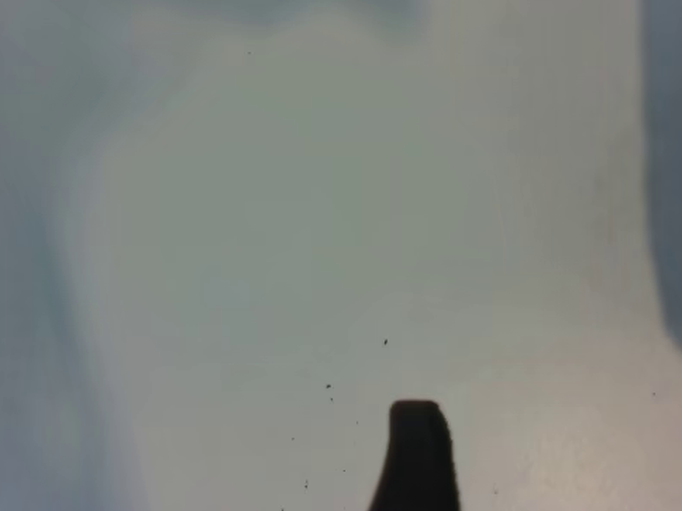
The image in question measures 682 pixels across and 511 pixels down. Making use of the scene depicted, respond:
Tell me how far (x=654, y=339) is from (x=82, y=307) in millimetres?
174

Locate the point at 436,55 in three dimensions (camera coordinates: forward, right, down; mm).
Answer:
(196, 26, -55)

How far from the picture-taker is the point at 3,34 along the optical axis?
234 millimetres

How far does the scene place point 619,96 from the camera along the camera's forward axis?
0.186 metres

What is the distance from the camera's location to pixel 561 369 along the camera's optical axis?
201 mm

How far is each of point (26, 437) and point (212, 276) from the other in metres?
0.096

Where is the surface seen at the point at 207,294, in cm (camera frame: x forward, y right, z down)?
(22.8, -4.2, 1.2)

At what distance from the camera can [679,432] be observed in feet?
0.642

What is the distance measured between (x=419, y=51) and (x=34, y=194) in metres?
0.136

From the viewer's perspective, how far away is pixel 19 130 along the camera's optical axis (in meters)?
0.238

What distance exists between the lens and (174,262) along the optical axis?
229 millimetres

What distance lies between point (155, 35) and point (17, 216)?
0.262ft

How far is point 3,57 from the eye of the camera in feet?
0.771

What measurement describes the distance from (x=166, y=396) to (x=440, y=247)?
0.337 feet

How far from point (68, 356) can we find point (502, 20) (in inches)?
6.91

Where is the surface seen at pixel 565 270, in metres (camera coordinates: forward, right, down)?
(0.196, 0.060, 0.004)

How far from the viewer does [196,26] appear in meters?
0.213

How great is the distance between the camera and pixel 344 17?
20.1 centimetres
